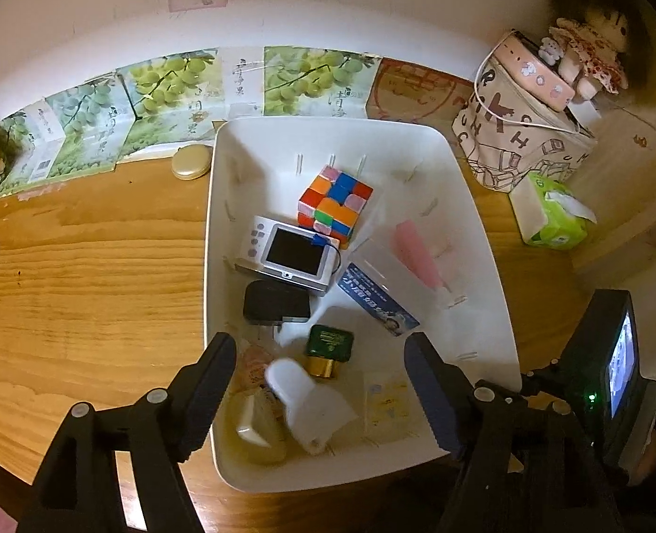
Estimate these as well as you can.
What is the distance between point (363, 353) and point (371, 399), measured point to point (cm)? Answer in JSON. Answer: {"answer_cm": 4.6}
What is the distance between point (301, 58) and point (278, 473), measured point to point (cm)? Answer in JSON. Answer: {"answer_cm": 44.2}
What is the distance between point (510, 169) and point (343, 50), measured point to point (cm)? Answer in JSON. Answer: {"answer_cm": 28.3}
How far does the camera sit from point (301, 58) (cm)? Answer in JSON. Answer: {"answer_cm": 30.8}
